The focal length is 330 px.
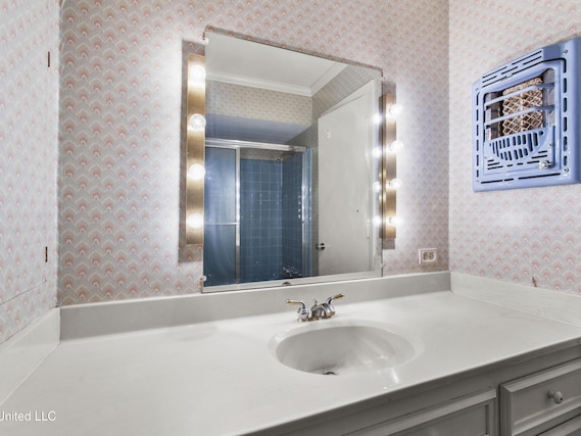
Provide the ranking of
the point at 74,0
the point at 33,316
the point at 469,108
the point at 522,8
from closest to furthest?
the point at 33,316, the point at 74,0, the point at 522,8, the point at 469,108

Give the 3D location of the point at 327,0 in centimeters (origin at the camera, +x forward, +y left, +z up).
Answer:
(143, -16, 95)

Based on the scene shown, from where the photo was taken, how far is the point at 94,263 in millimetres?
1084

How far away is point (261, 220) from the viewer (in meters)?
1.28

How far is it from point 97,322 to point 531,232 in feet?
5.45

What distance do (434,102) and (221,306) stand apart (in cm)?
144

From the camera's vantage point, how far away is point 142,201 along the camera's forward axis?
1.14 m

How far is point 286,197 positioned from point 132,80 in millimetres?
684

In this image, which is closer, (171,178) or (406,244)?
(171,178)

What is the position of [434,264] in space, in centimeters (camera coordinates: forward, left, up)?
(166, -74, -24)

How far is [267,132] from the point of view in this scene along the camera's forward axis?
129cm

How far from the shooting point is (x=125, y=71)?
1118mm

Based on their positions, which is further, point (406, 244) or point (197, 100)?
point (406, 244)

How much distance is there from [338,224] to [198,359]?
82 cm

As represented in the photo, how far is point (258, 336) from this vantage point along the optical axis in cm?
108

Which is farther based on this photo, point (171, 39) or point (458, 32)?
point (458, 32)

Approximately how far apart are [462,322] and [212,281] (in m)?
0.94

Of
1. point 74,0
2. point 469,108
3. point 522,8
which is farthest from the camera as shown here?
point 469,108

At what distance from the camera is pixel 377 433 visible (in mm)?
739

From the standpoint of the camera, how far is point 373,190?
1.55m

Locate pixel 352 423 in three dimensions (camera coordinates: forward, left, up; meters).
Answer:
(0.72, -0.14, -0.45)

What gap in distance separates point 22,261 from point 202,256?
53cm

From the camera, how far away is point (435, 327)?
116cm
